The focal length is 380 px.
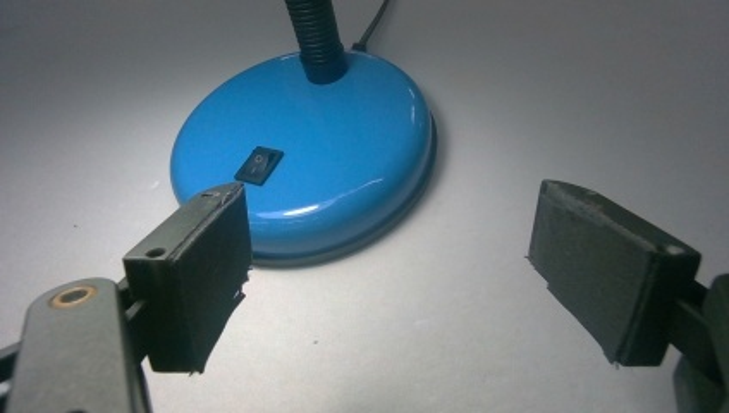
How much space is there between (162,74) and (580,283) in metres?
0.305

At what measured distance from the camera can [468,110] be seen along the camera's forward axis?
0.212 m

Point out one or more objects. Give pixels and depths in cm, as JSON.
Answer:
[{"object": "black gooseneck", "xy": [313, 40], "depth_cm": 18.6}, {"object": "small black rocker switch", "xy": [258, 164], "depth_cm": 17.1}]

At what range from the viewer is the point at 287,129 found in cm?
18.5

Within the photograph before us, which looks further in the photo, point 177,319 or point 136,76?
point 136,76

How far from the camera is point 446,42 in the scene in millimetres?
256

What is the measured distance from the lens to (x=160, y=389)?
0.466ft

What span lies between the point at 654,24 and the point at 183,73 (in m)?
0.324

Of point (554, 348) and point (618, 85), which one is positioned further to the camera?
point (618, 85)

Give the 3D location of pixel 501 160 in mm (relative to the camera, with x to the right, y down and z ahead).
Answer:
(69, -23, 187)

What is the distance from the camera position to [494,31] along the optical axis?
0.839 ft

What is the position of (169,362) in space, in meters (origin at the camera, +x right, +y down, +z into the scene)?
(-0.036, 0.029, 0.069)

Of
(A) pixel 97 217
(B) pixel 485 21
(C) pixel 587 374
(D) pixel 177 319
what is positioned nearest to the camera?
(D) pixel 177 319

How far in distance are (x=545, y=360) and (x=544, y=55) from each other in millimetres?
187

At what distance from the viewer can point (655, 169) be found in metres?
0.171

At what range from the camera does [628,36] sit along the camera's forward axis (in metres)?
0.233

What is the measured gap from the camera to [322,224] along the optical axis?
0.513ft

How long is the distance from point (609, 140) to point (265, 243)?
0.173 meters
